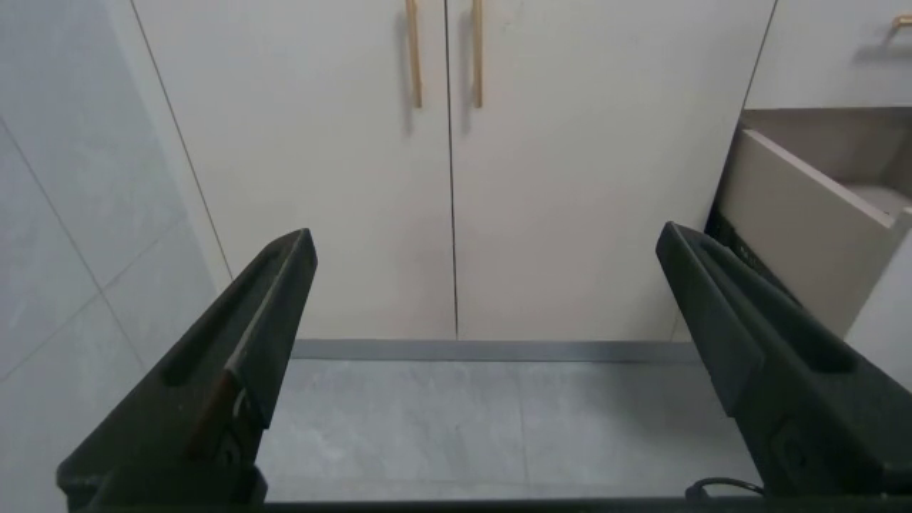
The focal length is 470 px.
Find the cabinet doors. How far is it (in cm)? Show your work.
Pixel: (572, 157)
Opposite edges: (453, 170), (718, 170)
Size in pixels = 718 − 453 = 265 px
Real size ≈ 40.1 cm
Distance from the camera = focal length × real size / size in pixels = 470 × 40.1 / 265 = 71.1 cm
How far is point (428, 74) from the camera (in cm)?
63.1
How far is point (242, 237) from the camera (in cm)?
80.3
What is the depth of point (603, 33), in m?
0.59
